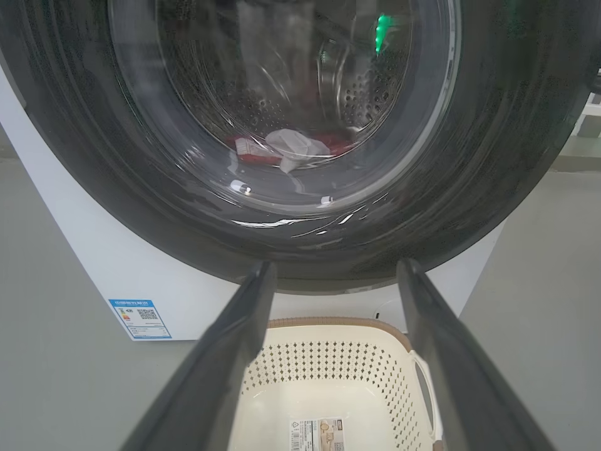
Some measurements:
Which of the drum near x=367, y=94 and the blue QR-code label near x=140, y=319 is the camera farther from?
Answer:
the blue QR-code label
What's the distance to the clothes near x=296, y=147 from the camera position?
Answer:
44 cm
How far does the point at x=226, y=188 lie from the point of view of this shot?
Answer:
40 cm
